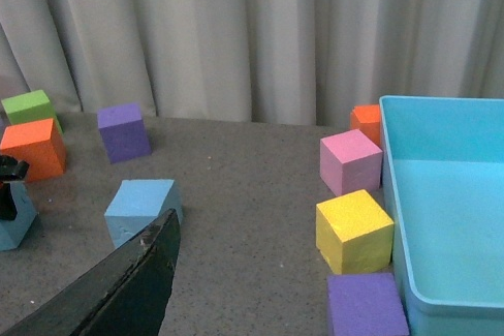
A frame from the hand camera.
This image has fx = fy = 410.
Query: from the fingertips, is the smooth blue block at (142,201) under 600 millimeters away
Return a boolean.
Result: True
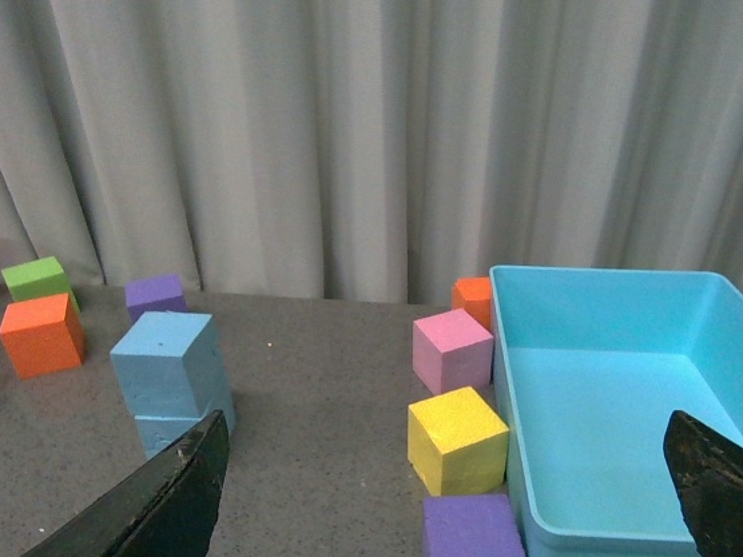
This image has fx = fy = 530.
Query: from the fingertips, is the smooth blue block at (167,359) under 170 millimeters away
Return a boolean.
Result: False
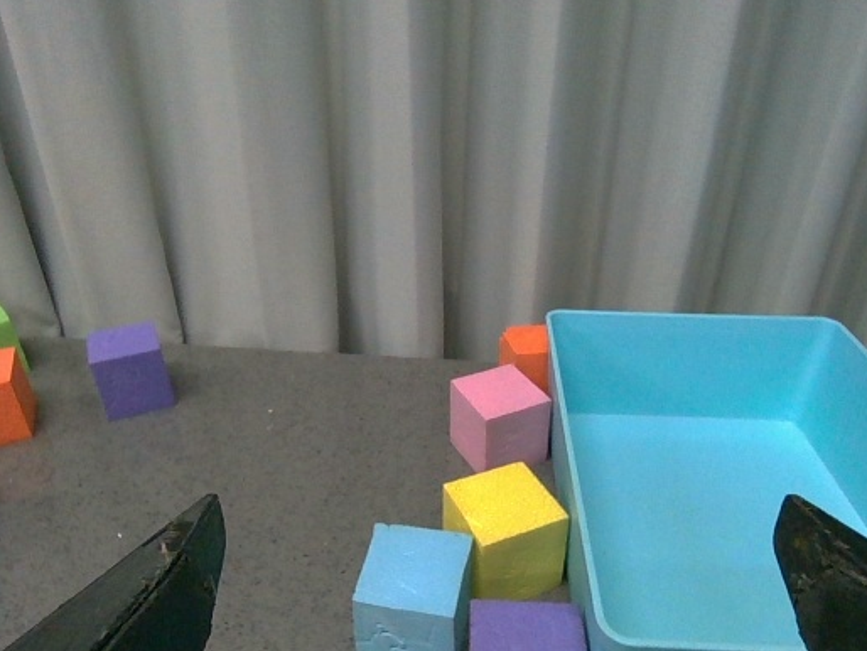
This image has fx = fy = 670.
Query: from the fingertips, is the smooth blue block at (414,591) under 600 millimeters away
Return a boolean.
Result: True
